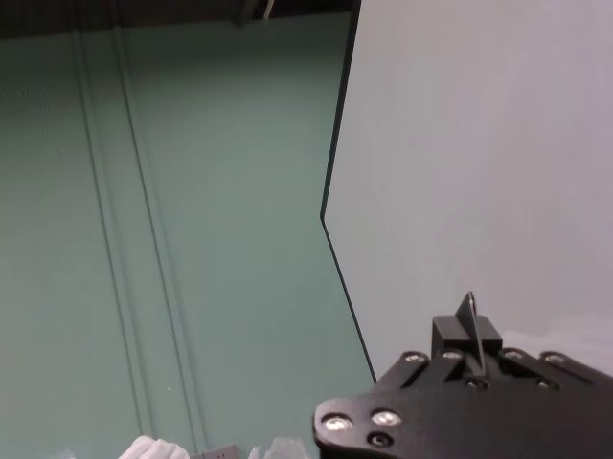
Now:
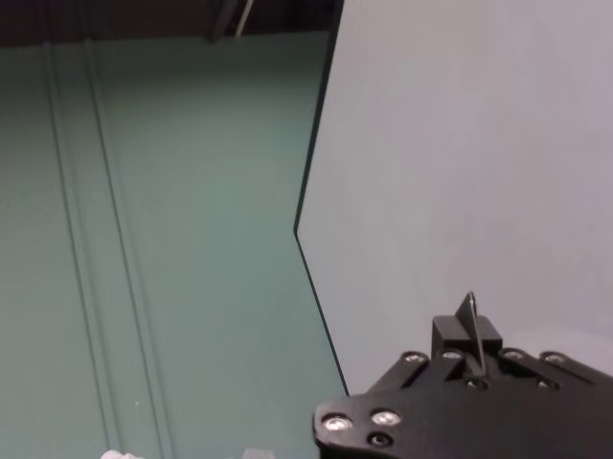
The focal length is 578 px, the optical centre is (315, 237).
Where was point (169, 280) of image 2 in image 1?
[199, 267]
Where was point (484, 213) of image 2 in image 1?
[515, 198]
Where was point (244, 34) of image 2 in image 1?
[272, 17]
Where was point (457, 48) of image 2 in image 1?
[485, 17]
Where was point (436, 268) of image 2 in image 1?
[464, 256]
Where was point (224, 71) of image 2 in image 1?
[252, 55]
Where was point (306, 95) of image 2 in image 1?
[336, 77]
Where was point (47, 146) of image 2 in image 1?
[78, 134]
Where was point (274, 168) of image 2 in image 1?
[303, 153]
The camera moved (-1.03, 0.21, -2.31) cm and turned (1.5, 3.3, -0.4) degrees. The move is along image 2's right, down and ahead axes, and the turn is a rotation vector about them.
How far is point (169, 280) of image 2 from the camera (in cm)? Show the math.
Same point in image 1: (199, 267)
Lens distortion: small
Corrected for the turn = (199, 267) rotated by (-1.5, -3.3, 0.4) degrees = (163, 282)
Disparity in x = 163 - 169 = -6 px, too small to triangulate
Depth ~ 154.5 cm
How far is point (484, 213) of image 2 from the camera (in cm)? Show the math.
Same point in image 1: (515, 198)
Lens distortion: small
Corrected for the turn = (515, 198) rotated by (-1.5, -3.3, 0.4) degrees = (478, 215)
Disparity in x = 478 - 484 = -6 px, too small to triangulate
Depth ~ 38.6 cm
